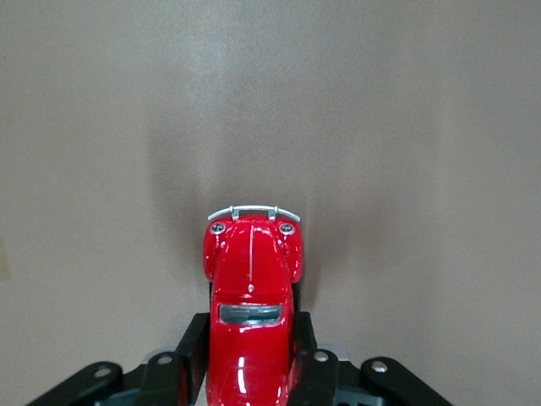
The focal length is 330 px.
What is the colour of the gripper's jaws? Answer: The gripper's jaws are black.
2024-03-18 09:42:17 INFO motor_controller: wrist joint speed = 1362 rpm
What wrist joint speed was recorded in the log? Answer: The recorded wrist joint speed was 1362 rpm.
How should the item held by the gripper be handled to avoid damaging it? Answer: Grip the sides gently.
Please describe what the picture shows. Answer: The picture shows a red toy car held between the black jaws of a gripper above a plain greyish surface.
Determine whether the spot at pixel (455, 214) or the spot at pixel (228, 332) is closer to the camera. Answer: For the spot at pixel (455, 214) versus the spot at pixel (228, 332), closer to the camera is the spot at pixel (228, 332).
